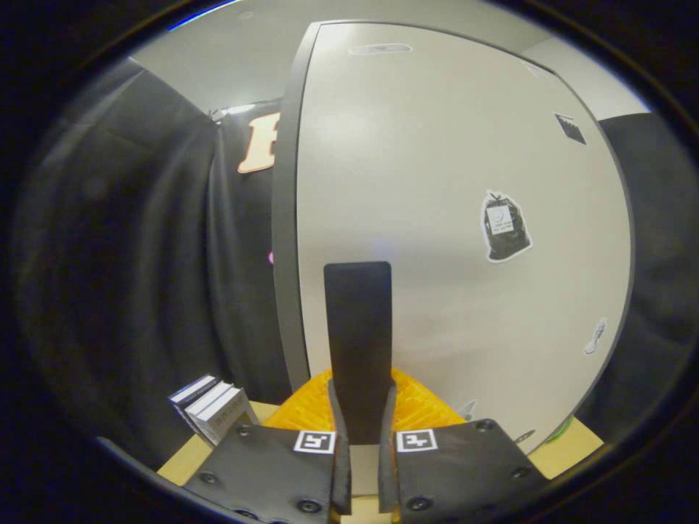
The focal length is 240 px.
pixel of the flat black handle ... column 357, row 328
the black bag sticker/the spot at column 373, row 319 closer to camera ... The spot at column 373, row 319
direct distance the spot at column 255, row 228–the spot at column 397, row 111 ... 68.6 cm
